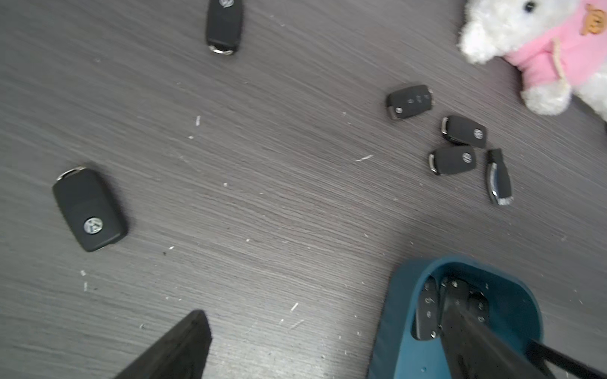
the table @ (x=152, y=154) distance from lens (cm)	25
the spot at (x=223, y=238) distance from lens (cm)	26
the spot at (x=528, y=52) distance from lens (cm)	33
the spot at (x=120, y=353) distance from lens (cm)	23
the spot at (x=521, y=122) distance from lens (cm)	37
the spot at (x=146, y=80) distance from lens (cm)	26
